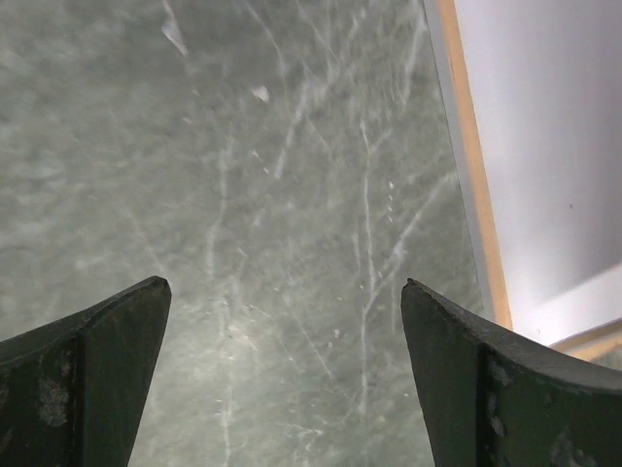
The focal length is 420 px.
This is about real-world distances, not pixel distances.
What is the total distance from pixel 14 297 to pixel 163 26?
0.250 m

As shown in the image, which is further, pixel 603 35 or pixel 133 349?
pixel 603 35

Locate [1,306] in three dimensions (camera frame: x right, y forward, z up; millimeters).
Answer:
(-256, 336, -61)

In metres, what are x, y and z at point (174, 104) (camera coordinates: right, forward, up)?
(-0.109, 0.331, 0.103)

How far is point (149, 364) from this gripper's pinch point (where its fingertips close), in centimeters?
5.1

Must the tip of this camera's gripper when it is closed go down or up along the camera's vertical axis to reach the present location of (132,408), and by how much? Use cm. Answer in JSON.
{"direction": "down", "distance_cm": 3.1}

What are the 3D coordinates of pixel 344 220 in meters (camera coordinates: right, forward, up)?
(0.029, 0.373, 0.012)

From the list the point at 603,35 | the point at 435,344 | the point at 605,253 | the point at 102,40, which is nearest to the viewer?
the point at 435,344

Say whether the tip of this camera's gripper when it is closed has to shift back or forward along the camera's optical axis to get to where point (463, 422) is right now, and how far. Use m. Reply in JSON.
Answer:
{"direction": "back", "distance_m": 0.056}

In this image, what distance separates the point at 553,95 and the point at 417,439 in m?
0.359

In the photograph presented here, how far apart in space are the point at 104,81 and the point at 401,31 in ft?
0.798

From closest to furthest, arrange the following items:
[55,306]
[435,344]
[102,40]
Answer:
[435,344] → [102,40] → [55,306]

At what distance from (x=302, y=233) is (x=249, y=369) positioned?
0.444ft

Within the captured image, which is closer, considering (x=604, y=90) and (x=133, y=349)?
(x=133, y=349)

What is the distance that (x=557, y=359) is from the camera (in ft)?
0.264

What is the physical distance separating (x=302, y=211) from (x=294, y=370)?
15.0 cm

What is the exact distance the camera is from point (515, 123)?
384 millimetres

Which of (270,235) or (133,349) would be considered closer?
(133,349)

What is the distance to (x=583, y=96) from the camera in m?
0.391

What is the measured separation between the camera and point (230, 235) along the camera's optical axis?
0.358 metres

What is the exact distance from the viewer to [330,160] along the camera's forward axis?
14.23 inches

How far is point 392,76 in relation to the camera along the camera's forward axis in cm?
35.7

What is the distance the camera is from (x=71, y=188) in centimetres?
32.9

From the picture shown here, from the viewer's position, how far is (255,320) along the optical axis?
0.377 meters

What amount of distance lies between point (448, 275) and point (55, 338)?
0.365 m

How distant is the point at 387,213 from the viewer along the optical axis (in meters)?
0.379

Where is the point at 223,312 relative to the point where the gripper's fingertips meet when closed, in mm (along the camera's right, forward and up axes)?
(-68, 221, -52)
